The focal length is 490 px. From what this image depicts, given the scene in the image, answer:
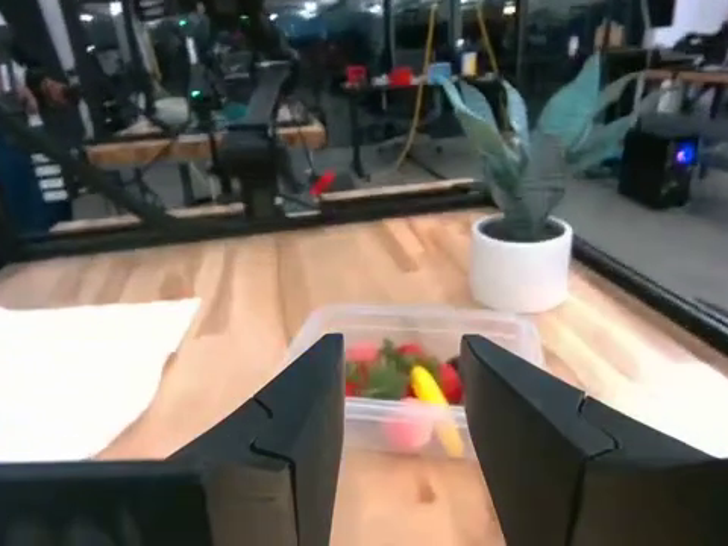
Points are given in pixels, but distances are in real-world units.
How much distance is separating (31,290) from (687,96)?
14.319 ft

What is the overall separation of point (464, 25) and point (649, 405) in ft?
15.773

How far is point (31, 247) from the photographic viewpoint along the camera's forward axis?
700 millimetres

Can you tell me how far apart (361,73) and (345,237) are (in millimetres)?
4216

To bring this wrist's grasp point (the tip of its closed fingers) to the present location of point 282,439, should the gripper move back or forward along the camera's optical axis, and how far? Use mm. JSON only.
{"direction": "back", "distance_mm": 47}

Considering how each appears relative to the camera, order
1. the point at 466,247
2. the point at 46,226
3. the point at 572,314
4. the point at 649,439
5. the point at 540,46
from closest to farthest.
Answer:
the point at 649,439
the point at 572,314
the point at 466,247
the point at 46,226
the point at 540,46

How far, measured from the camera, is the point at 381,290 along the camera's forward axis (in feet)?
1.808

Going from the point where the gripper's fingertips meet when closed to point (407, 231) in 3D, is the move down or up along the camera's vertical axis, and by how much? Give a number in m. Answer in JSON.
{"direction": "up", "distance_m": 0.079}

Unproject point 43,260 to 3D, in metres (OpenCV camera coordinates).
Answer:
(-0.453, -0.018, 0.695)

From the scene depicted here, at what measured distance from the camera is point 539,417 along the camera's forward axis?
0.236ft

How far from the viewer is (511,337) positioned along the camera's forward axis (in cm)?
37.1

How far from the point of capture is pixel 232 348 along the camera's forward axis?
0.458 meters

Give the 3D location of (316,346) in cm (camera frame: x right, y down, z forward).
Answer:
(-0.9, 1.4, 9.4)

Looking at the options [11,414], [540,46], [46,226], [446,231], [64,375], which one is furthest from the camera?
[540,46]

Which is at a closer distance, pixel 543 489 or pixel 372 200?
pixel 543 489

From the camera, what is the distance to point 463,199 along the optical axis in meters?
0.811

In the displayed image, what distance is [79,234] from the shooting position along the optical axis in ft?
2.412

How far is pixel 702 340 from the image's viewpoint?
42.3 centimetres

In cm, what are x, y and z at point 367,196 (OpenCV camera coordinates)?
(0.6, -12.8, 82.7)

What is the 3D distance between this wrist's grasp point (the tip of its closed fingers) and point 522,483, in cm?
3.8

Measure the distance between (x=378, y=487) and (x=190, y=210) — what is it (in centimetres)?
63.6

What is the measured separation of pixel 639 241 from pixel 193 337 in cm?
320.7

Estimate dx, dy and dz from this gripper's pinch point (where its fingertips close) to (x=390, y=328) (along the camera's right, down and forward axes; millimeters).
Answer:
(10, 26, 292)

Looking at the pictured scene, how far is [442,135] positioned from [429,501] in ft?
17.036

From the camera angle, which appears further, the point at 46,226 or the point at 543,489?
the point at 46,226

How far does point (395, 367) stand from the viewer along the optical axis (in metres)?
0.369
